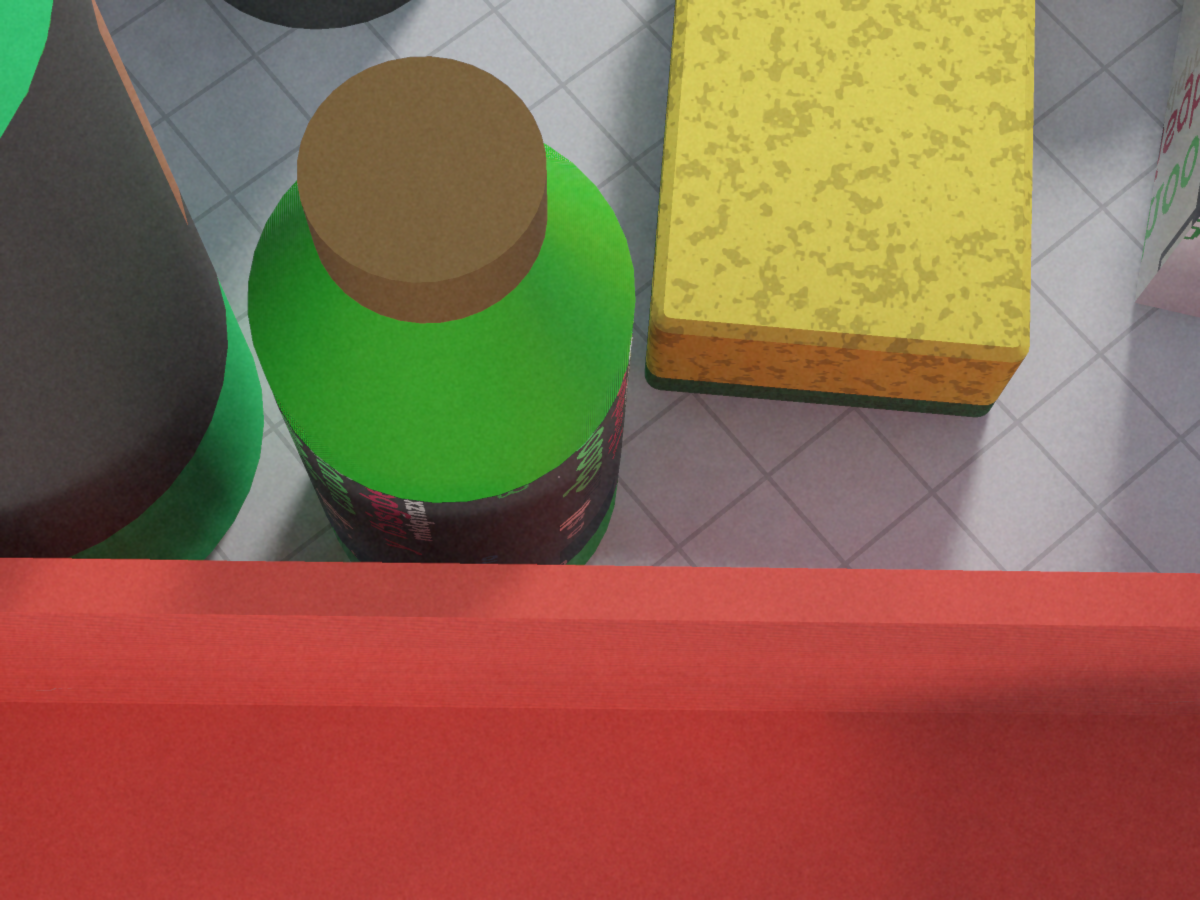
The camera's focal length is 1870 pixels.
Q: Find the distance between the bottle at 446,323 and the spot at pixel 1056,498.
A: roughly 15.4 centimetres
Q: Is the spot at pixel 1078,847 set back farther from the camera than the bottle at 446,323? Answer yes or no.
A: yes
Q: What distance separates the spot at pixel 595,560 from the spot at pixel 273,411?
A: roughly 6.6 centimetres
Q: Please report the distance between the lens and the spot at pixel 805,44.
A: roughly 33.7 centimetres
Q: What distance separates the spot at pixel 237,405 from the spot at pixel 805,44?
A: roughly 12.0 centimetres
Q: Would the spot at pixel 1056,498 be more than 80 centimetres from the camera in this shot? Answer yes or no.
A: no
Q: Tell me the distance from the viewpoint to the spot at pixel 237,405.
A: roughly 32.0 centimetres
Q: distance the spot at pixel 285,416 and the spot at pixel 1078,847
A: roughly 15.8 centimetres
